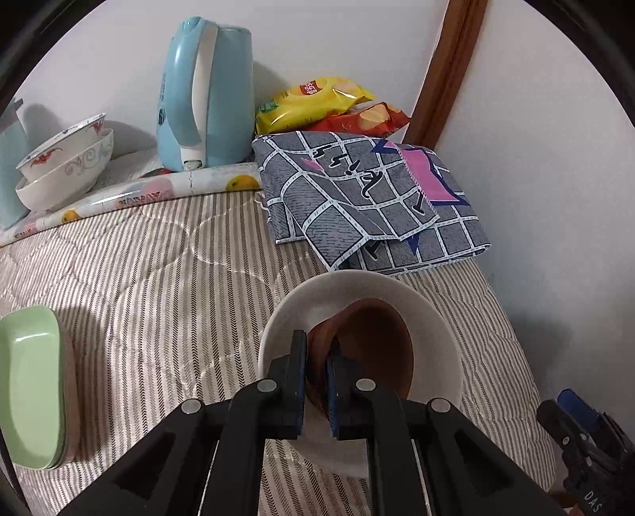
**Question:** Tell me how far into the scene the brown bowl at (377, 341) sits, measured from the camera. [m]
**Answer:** 0.129 m

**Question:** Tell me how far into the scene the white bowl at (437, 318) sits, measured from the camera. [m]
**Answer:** 0.145 m

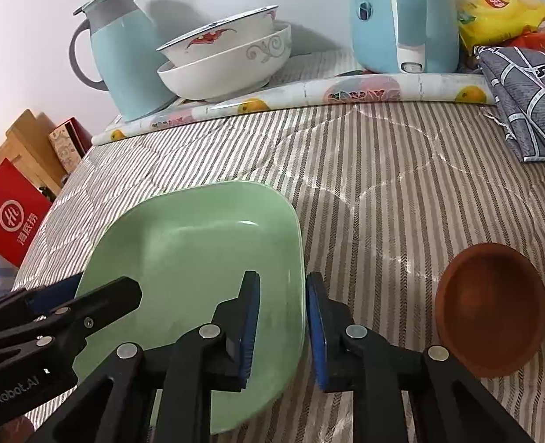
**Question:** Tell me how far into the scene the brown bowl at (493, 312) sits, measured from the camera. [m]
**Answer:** 0.103 m

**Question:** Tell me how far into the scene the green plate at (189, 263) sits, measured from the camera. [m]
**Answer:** 0.183 m

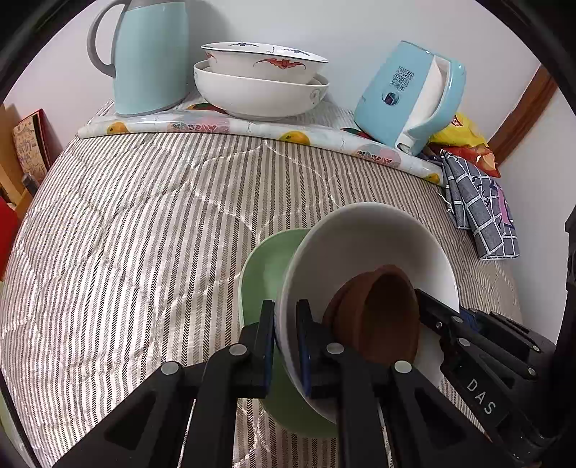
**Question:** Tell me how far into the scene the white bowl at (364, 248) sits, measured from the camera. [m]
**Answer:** 0.135 m

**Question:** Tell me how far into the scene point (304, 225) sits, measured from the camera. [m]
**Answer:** 0.210 m

